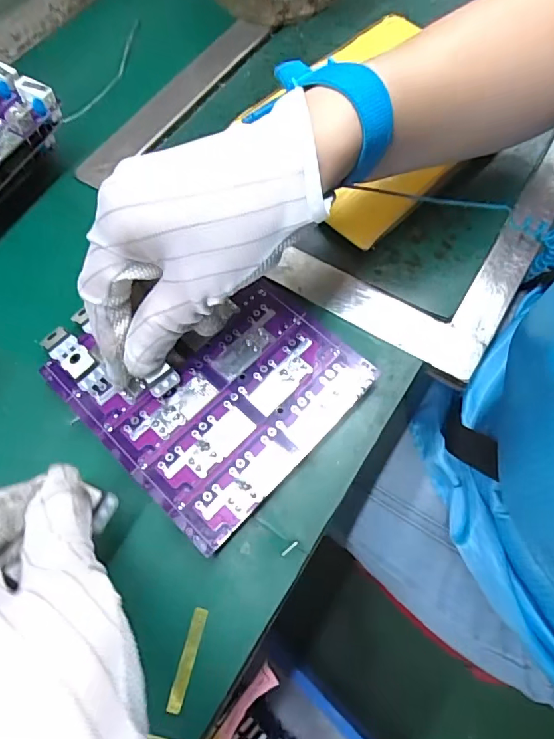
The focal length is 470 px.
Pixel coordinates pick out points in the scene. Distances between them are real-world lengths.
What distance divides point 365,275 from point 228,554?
7.15 inches

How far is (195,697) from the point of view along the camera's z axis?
20.3cm

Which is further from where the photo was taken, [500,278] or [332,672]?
[332,672]

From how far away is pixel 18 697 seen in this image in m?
0.123

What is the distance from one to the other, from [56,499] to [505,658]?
14.73 inches

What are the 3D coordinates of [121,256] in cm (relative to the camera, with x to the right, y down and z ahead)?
(-6.5, -4.8, 19.8)

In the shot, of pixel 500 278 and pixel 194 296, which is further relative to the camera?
pixel 500 278

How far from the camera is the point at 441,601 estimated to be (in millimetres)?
381

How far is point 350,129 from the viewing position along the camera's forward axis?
19.3 cm

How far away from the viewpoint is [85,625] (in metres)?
0.139

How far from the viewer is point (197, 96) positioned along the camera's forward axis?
37.0 cm

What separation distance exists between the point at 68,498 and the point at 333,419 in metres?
0.128

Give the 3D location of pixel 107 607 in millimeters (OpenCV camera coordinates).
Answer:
(-53, 75, 149)

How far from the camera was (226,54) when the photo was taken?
1.253ft

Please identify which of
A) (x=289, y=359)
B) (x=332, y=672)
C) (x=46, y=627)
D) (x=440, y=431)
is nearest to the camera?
(x=46, y=627)

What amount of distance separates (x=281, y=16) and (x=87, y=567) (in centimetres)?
43.2

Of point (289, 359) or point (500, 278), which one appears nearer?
point (289, 359)

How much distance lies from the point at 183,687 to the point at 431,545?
0.789 ft

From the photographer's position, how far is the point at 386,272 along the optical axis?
0.298 metres

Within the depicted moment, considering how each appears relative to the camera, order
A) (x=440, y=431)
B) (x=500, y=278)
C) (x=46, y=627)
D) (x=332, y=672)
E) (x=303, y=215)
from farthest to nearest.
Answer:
(x=332, y=672)
(x=440, y=431)
(x=500, y=278)
(x=303, y=215)
(x=46, y=627)

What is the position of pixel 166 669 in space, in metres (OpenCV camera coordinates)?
(-0.049, 0.134, 0.210)

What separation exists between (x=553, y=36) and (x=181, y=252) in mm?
221

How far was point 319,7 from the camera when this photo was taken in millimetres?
406
